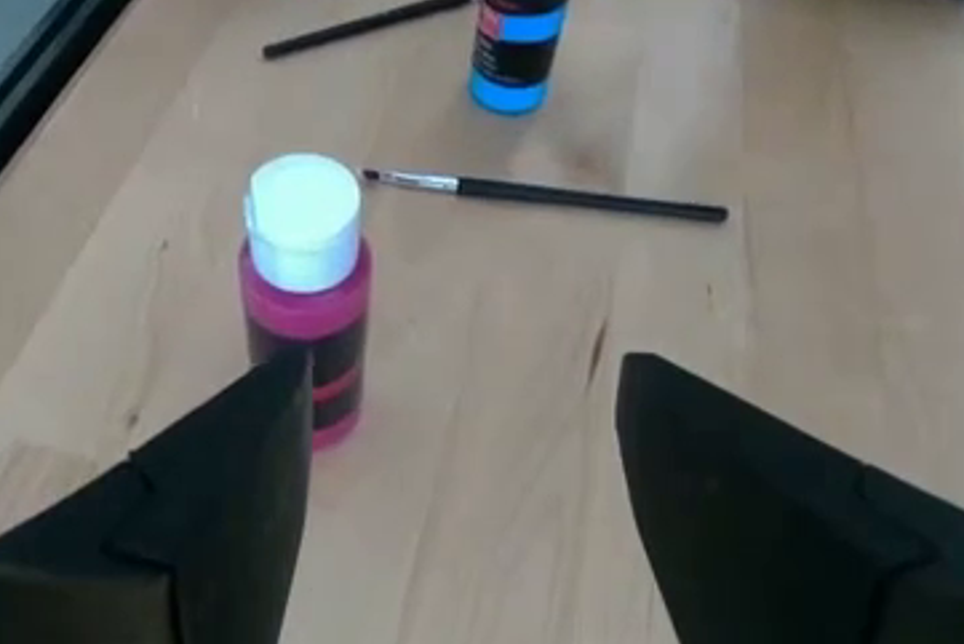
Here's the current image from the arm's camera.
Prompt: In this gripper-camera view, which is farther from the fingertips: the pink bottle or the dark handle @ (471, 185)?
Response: the dark handle

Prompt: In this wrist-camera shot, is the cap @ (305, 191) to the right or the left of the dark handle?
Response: left

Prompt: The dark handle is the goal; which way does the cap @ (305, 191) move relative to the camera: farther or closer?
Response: farther

